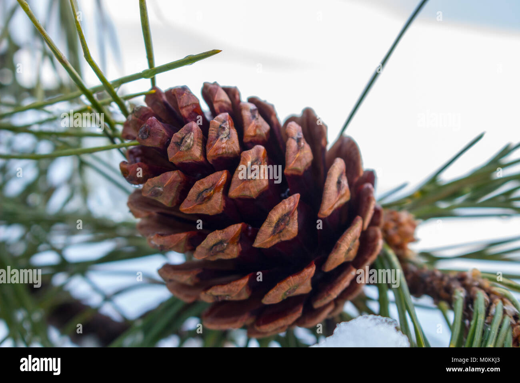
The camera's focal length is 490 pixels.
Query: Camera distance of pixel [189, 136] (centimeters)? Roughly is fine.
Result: Maybe 10 centimeters.
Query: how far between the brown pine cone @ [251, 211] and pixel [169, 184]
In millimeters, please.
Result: Estimated: 19 millimeters.
